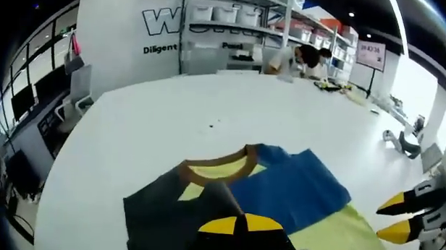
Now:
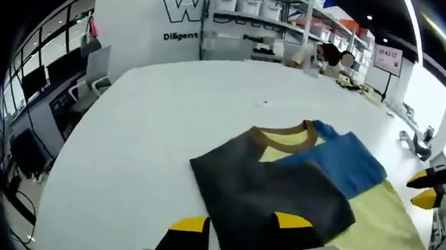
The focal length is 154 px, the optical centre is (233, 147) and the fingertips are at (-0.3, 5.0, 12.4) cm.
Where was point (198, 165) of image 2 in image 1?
[127, 205]
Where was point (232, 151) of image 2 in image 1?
[150, 192]
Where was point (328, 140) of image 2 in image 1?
[271, 166]
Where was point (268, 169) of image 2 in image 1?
[188, 209]
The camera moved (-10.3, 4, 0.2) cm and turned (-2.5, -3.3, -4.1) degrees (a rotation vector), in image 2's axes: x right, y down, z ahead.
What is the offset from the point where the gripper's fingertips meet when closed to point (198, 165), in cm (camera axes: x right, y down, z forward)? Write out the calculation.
In image 1: (127, 205)
Lens distortion: too large to triangulate
Depth by eye ≈ 18.2 cm
Right of the camera = (x - centre x) · depth / focal length = (198 - 233) · 18.2 / 154 = -4.1 cm
Down from the camera = (y - centre y) · depth / focal length = (165 - 147) · 18.2 / 154 = 2.1 cm
Offset = (right, down, depth) - fingertips = (-4.1, 2.1, 18.2) - (-0.3, 5.0, 12.4) = (-3.8, -2.9, 5.8) cm
Between the fingers? no
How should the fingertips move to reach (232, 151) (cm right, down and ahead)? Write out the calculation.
In image 1: (150, 192)
Lens distortion: too large to triangulate
Depth by eye ≈ 20.3 cm
Right of the camera = (x - centre x) · depth / focal length = (232 - 233) · 20.3 / 154 = -0.1 cm
Down from the camera = (y - centre y) · depth / focal length = (151 - 147) · 20.3 / 154 = 0.5 cm
Offset = (right, down, depth) - fingertips = (-0.1, 0.5, 20.3) - (-0.3, 5.0, 12.4) = (0.2, -4.5, 7.9) cm
Between the fingers? no
